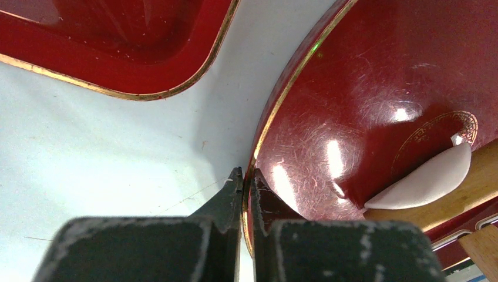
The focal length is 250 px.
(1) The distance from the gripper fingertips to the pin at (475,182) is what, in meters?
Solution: 0.147 metres
